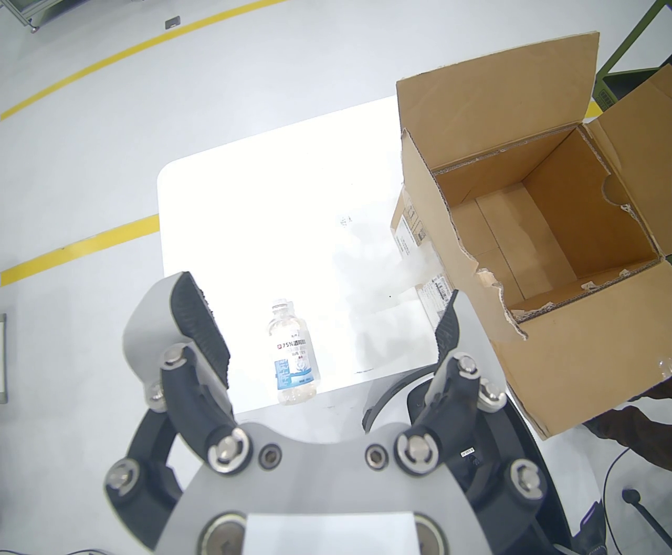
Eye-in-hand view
Measured in 3D, the distance from the spot at (295, 373) to the spot at (338, 366) is 78 mm.
Given the spot at (360, 234) and the spot at (547, 423), the farther one from the lens is the spot at (360, 234).
Comparing how far the spot at (178, 123) and the spot at (338, 366) are from the camera, the nearer is the spot at (338, 366).
The spot at (295, 373) sits 413 mm from the camera.
Depth-wise, of the spot at (154, 37) and the spot at (365, 315), the nearer is the spot at (365, 315).
